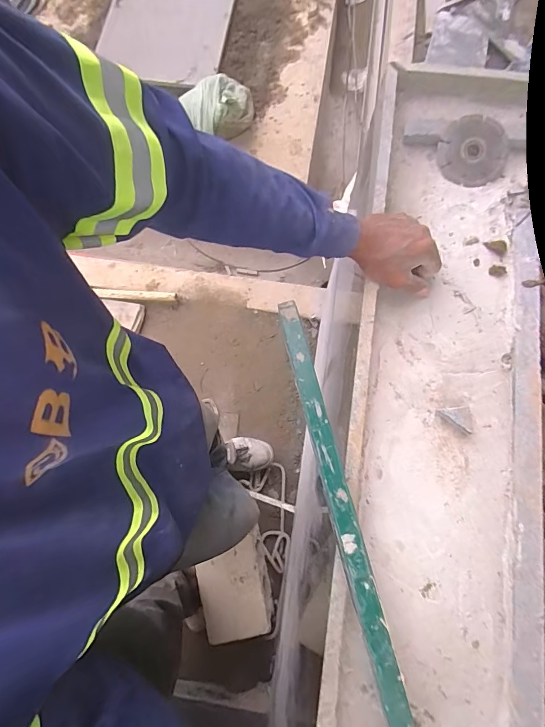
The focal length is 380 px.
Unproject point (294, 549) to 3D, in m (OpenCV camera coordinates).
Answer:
(0.076, 0.633, 1.281)

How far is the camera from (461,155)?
551mm

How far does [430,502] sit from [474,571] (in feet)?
0.278

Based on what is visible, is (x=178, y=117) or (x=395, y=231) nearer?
(x=178, y=117)

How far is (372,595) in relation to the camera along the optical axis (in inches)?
13.87

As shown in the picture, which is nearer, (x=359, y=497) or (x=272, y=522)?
(x=359, y=497)

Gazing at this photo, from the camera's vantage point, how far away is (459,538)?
44.3 centimetres

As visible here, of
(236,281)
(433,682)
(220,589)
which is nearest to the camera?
(433,682)

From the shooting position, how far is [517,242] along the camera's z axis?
519 mm

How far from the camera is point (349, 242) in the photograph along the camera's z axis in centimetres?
45.0

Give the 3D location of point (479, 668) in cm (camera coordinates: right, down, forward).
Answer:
(22.5, 33.2, 41.0)

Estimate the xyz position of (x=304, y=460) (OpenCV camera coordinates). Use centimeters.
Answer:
(11.9, 36.2, 140.9)

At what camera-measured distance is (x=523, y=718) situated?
15.16 inches

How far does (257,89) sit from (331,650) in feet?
6.944

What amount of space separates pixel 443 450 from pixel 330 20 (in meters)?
2.278

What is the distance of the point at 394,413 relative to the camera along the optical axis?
0.484 meters

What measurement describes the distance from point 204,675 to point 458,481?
1.143 metres

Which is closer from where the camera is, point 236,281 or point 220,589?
point 220,589

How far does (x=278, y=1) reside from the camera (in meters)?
1.867

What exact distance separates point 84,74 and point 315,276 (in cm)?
156.7

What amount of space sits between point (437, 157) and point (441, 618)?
0.608 metres

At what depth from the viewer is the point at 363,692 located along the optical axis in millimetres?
408

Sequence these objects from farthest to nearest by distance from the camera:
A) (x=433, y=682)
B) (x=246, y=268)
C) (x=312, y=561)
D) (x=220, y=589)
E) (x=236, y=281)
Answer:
(x=246, y=268)
(x=236, y=281)
(x=312, y=561)
(x=220, y=589)
(x=433, y=682)
